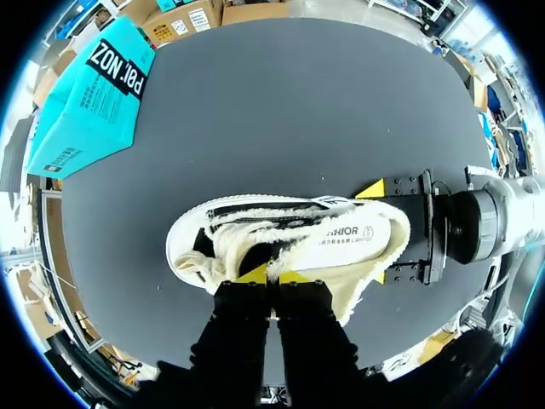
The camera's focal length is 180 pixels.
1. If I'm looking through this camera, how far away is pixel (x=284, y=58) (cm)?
21.1 centimeters
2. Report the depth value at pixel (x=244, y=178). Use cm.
20.4 centimeters
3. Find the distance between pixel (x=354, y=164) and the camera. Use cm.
20.3 centimeters
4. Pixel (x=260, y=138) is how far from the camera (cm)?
20.6 centimeters
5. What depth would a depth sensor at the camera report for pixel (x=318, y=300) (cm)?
7.2 centimeters
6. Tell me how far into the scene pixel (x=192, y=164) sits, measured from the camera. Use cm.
20.6 centimeters
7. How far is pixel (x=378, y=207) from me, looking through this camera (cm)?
14.4 centimeters
